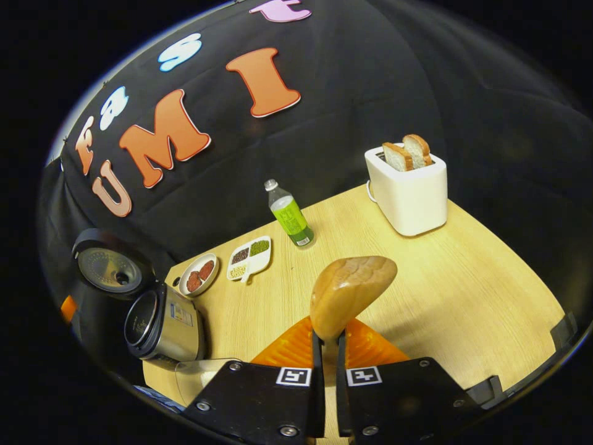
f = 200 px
**Question:** the depth at the point at (x=194, y=301)?
**Answer:** Approximately 538mm.

**Question:** How far does the camera sit from the point at (x=423, y=235)?
**Answer:** Approximately 355mm.

**Question:** Can you measure the point at (x=291, y=87) to the point at (x=194, y=301)?
**Answer:** ~822mm

**Question:** What's the depth to the point at (x=432, y=247)?
**Answer:** 320mm or so.

**Question:** depth check: the point at (x=197, y=342) vs the point at (x=246, y=155), which is farther
**Answer:** My answer is the point at (x=246, y=155).

**Question:** camera to the point at (x=291, y=87) distance pls
**Answer:** Looks like 483mm.

**Question:** What's the camera's distance to the point at (x=202, y=143)?
**Answer:** Roughly 567mm.

